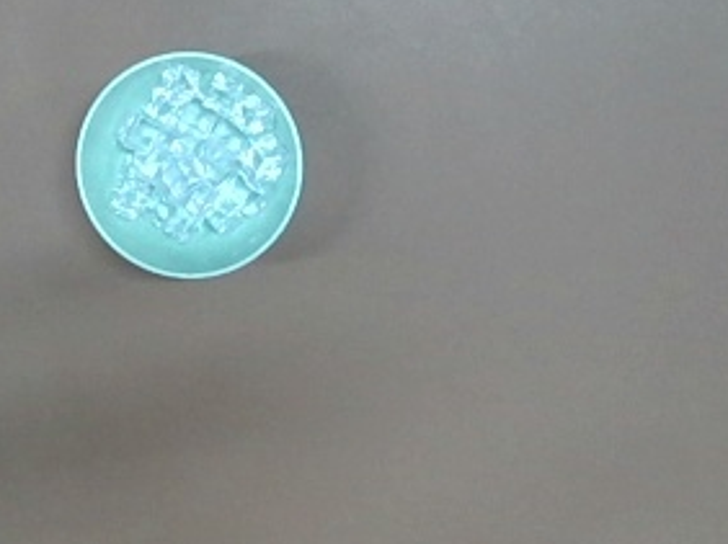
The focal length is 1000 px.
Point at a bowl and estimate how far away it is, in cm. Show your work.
Location: (89, 168)
Edge pixels: (76, 166), (303, 166)
Apparent span = 303 - 76 = 227 px
Physical span ≈ 13.6 cm
Distance from the camera = focal length × physical span / apparent span = 1000 × 13.6 / 227 = 59.9 cm
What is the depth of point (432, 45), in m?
0.62
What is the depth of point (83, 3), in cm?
62.7
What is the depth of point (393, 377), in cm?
65.9
